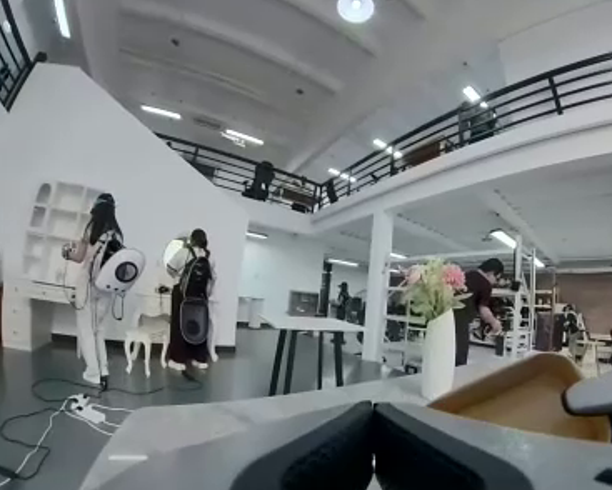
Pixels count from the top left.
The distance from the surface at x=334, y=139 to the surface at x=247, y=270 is 367cm.
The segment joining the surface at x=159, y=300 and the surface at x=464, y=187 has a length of 360cm.
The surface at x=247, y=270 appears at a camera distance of 568cm.
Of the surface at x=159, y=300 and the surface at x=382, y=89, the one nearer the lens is the surface at x=159, y=300.
